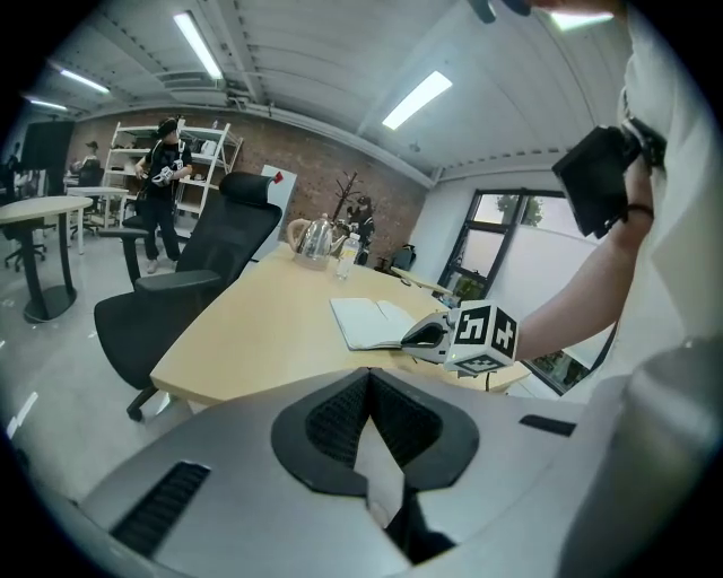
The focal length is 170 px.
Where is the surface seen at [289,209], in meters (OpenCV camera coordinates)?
(-1.403, -1.466, 2.906)

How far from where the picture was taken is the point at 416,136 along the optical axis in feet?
7.337

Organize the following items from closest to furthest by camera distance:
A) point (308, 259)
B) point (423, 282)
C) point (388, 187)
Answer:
point (308, 259), point (423, 282), point (388, 187)

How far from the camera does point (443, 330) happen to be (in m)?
0.271

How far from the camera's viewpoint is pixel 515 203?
1.974 meters

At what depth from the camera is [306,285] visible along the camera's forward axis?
530 millimetres

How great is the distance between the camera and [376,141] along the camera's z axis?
2.696m

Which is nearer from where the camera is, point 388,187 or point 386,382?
point 386,382

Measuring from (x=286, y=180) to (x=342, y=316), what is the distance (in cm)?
274.8

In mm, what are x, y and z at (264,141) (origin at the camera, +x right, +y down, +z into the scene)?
(-1829, -2683, 2308)

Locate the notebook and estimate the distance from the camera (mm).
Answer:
(368,322), 434 mm

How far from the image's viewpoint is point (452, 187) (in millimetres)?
2911

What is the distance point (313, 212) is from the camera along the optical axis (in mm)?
3052

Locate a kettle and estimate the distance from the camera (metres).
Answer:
[320,238], 0.689 metres

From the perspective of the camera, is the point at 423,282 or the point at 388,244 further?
the point at 388,244

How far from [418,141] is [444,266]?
7.625 feet

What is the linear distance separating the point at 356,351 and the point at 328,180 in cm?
344.5

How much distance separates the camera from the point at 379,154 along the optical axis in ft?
9.003

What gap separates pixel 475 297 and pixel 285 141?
14.175 feet
